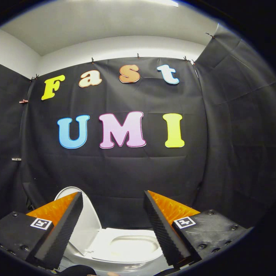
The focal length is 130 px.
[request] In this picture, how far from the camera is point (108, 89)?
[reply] 104.5 cm
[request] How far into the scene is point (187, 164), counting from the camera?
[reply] 92.3 cm
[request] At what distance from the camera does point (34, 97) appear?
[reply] 101.6 cm
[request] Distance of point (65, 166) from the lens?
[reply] 88.3 cm
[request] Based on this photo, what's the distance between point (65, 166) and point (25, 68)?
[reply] 175.6 cm
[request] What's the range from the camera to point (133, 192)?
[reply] 86.6 cm
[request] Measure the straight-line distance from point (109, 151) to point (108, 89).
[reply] 64.2 cm
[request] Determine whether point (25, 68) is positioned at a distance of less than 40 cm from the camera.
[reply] no
